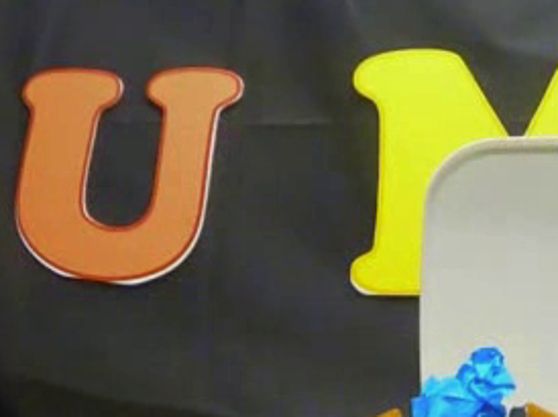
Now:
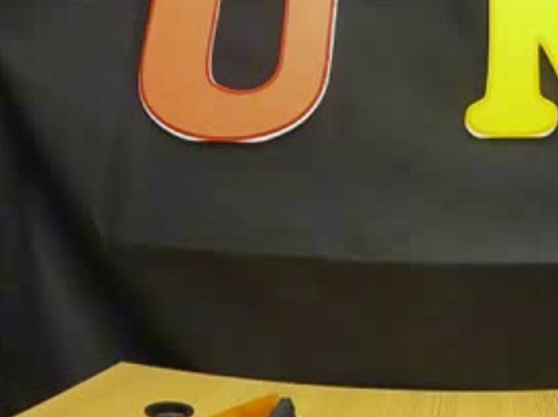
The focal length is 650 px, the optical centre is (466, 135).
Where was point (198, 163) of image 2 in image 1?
[72, 301]
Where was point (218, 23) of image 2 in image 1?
[94, 149]
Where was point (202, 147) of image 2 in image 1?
[76, 284]
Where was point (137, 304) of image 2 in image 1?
out of view
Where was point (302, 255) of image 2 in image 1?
[176, 405]
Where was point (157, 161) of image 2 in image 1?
[33, 294]
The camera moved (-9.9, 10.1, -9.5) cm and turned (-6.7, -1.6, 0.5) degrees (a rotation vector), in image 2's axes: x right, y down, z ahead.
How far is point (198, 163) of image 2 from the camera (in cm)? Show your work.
In image 1: (72, 301)
Lens distortion: too large to triangulate
Depth by eye ≈ 74.8 cm
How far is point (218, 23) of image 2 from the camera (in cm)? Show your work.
In image 1: (94, 149)
Lens distortion: too large to triangulate
Depth by eye ≈ 77.3 cm
